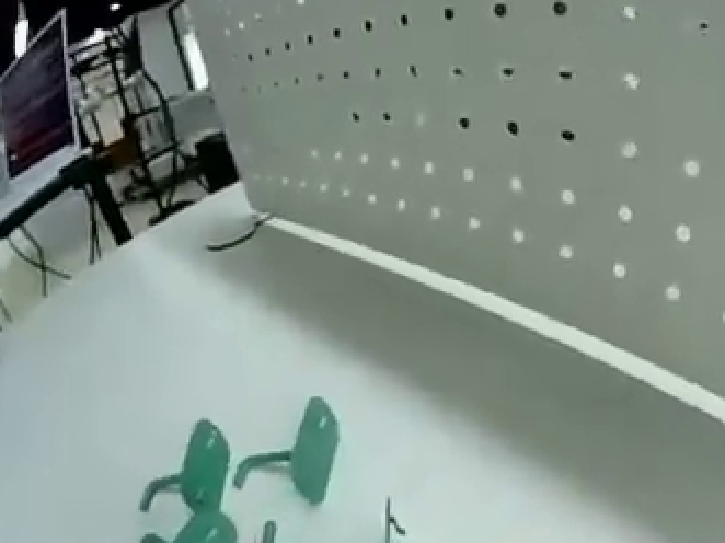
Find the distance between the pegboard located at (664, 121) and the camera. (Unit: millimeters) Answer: 128
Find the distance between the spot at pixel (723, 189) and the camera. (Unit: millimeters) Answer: 120
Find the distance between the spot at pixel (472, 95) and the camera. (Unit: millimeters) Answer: 190
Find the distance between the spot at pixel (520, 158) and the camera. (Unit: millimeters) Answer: 187
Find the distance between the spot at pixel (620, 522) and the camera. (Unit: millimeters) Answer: 124
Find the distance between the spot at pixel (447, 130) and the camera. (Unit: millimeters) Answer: 211
